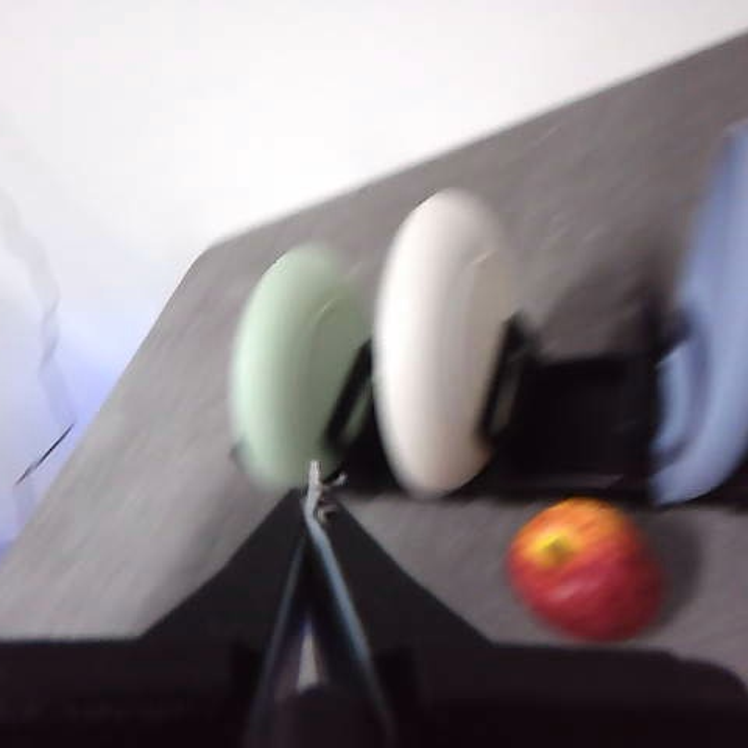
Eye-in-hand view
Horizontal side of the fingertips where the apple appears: right
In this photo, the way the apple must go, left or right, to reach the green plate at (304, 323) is left.
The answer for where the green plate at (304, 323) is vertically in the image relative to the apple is up.
